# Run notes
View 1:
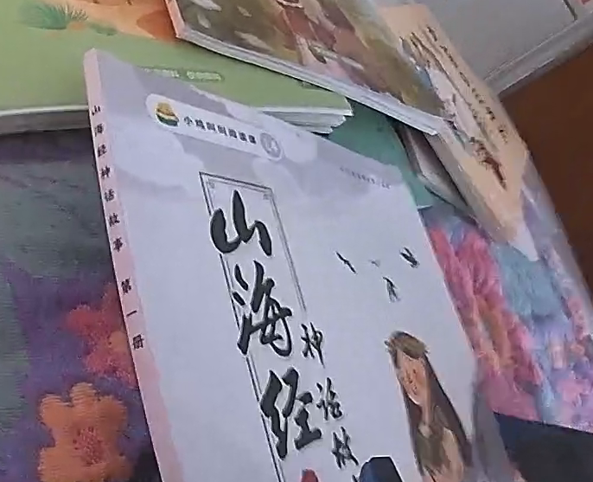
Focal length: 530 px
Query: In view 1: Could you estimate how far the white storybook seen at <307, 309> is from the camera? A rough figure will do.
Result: approx. 151 mm
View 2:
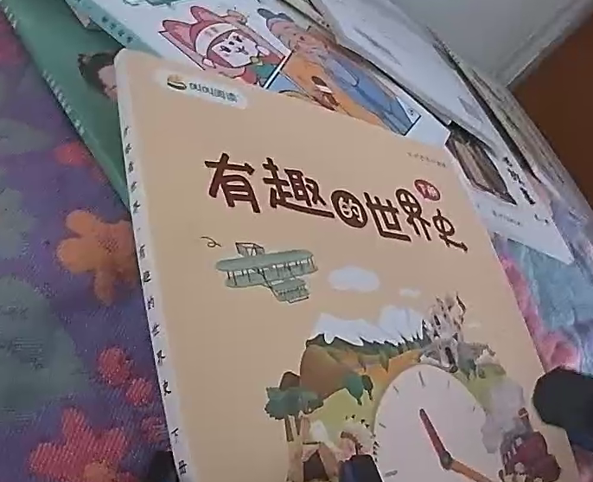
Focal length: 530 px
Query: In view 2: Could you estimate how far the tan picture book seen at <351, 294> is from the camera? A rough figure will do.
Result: approx. 157 mm
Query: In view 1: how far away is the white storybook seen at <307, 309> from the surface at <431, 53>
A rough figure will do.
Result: approx. 307 mm
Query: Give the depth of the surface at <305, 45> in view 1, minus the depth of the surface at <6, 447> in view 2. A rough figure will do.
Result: 119 mm
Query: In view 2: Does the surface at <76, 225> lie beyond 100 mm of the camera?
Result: yes
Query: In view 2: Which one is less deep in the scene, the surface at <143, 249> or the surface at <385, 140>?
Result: the surface at <143, 249>
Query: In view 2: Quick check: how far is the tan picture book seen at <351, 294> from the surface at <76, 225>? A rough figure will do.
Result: approx. 82 mm
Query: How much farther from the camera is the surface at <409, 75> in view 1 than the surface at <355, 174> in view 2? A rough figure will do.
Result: 91 mm
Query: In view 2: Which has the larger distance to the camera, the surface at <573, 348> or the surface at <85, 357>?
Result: the surface at <573, 348>
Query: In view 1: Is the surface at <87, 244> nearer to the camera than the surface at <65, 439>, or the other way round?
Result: the surface at <65, 439>
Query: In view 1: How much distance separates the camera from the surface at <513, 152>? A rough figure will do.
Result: approx. 438 mm
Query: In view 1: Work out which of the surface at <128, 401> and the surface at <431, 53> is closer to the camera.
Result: the surface at <128, 401>
